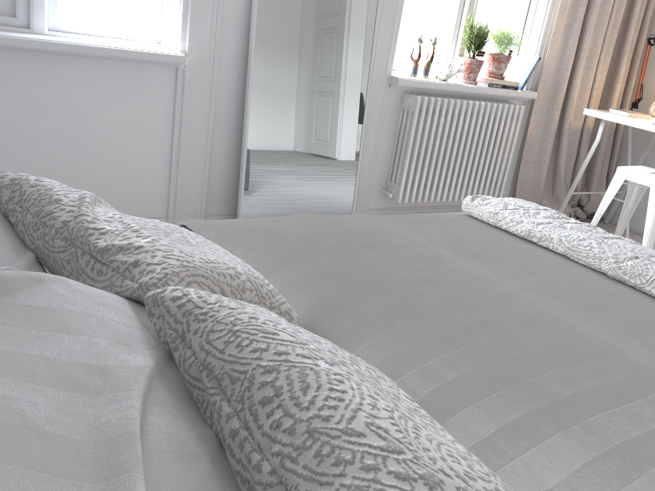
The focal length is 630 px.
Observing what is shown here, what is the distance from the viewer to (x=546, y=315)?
1174 millimetres

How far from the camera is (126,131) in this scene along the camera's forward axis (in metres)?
2.77

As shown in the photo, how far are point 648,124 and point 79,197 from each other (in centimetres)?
331

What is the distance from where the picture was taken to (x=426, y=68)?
3431mm

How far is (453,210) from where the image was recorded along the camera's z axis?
3.96 meters

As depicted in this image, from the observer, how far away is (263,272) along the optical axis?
128 cm

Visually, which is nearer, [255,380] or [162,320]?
[255,380]

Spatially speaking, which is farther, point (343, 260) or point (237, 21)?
point (237, 21)

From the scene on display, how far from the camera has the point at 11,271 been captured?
73cm

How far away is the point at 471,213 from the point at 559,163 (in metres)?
2.33

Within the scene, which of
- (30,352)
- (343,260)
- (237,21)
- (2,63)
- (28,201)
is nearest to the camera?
(30,352)

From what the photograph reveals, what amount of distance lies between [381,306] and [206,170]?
2.04m

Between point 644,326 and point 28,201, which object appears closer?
point 28,201

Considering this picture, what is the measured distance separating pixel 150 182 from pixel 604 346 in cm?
227

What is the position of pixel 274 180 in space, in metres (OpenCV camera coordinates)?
(-0.26, -0.32, 3.10)

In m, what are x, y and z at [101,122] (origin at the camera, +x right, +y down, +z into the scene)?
(-0.95, -0.52, 2.70)

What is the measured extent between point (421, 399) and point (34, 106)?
223cm

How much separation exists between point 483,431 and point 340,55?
2535 millimetres

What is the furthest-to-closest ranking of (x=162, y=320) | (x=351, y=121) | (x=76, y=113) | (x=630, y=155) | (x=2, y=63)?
(x=630, y=155) → (x=351, y=121) → (x=76, y=113) → (x=2, y=63) → (x=162, y=320)

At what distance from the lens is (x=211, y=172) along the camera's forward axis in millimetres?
3039

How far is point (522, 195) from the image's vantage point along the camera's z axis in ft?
13.6

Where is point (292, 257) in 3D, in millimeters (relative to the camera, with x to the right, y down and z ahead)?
(-72, 24, 1318)

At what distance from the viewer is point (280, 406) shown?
578 mm
